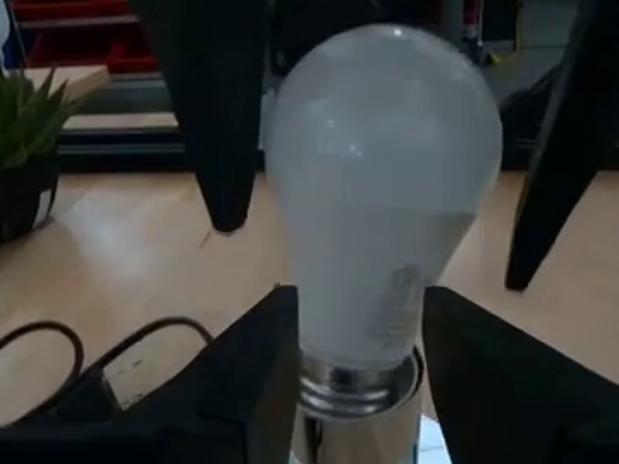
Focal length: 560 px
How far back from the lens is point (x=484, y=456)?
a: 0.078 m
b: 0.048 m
a: 0.078 m
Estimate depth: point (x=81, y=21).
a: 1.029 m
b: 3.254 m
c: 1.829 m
b: 3.254 m
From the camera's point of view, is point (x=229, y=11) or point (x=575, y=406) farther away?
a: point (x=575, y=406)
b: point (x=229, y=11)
b: point (x=229, y=11)
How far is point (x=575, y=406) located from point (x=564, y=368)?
0.009 m
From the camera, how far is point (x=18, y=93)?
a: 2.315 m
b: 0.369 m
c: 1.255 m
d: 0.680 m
b: 0.369 m
